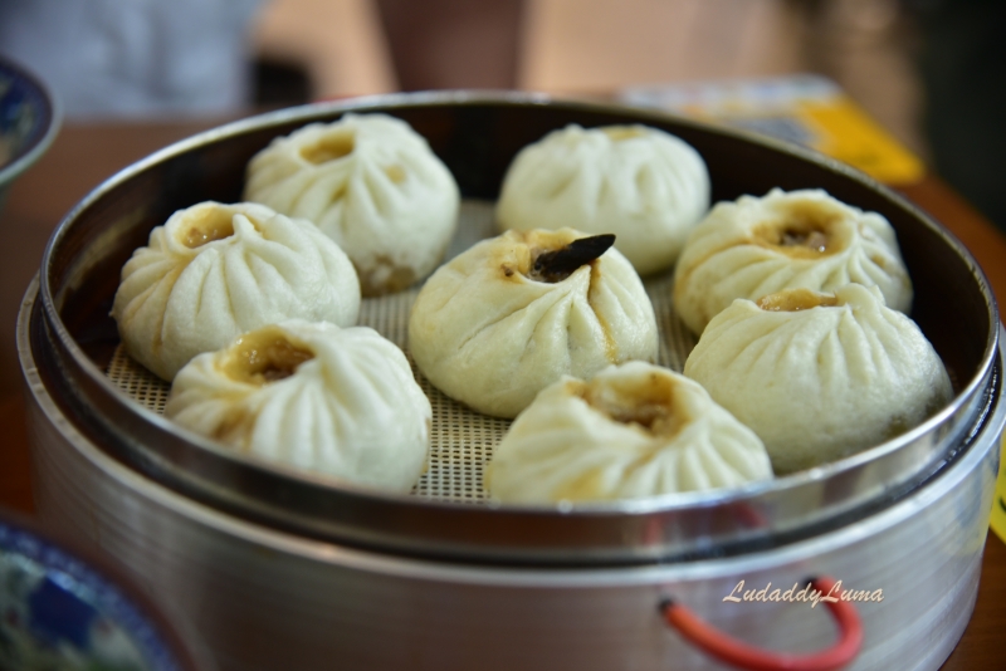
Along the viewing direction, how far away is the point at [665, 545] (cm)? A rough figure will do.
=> Depth: 33 centimeters.
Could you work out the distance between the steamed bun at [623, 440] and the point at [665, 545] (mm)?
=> My estimate is 38 millimeters.
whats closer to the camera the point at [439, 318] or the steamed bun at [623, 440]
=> That would be the steamed bun at [623, 440].
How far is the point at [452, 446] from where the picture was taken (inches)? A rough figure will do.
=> 16 inches from the camera.
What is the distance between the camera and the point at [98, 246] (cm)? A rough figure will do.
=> 43 centimeters or so.
